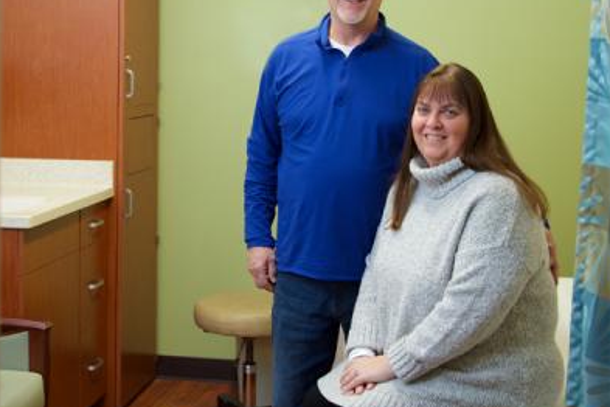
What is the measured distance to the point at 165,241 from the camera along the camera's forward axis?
15.6 ft

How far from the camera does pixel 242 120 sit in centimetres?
465

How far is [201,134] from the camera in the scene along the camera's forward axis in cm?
467

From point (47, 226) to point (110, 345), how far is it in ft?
2.48

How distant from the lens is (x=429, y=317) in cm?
249

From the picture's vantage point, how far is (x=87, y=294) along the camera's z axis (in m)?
4.06

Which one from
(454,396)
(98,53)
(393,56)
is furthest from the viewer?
(98,53)

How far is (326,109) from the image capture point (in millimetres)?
2884

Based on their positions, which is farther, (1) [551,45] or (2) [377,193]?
(1) [551,45]

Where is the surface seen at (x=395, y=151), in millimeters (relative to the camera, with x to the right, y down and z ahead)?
(222, -128, 2874)

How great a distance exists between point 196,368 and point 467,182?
247 cm

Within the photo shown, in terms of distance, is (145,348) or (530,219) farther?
(145,348)

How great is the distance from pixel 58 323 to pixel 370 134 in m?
1.46

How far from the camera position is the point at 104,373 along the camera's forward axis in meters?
4.25

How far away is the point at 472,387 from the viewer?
2.48 metres

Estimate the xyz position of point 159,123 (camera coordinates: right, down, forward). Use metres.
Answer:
(-0.59, -0.32, 4.69)

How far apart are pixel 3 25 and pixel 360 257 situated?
2029mm

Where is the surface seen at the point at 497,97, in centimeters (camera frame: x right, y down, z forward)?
(75, -41, 454)

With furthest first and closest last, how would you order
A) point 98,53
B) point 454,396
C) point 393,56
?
point 98,53 → point 393,56 → point 454,396

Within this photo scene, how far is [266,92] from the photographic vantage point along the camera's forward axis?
3059 millimetres

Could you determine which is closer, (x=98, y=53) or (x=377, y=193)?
(x=377, y=193)

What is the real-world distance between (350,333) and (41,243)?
1.30 m

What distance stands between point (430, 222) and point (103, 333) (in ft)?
6.46
